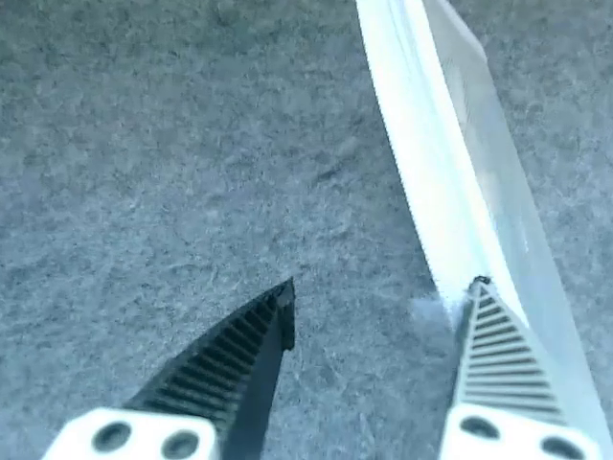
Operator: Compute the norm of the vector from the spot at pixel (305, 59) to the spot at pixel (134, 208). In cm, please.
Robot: Best guess: 12.6 centimetres.
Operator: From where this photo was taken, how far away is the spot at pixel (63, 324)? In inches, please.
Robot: Its depth is about 8.3 inches.
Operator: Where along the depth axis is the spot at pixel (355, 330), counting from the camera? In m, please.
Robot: 0.226 metres or so.
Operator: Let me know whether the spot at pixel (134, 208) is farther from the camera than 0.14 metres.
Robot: Yes
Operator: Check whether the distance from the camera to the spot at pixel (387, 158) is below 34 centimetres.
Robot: Yes
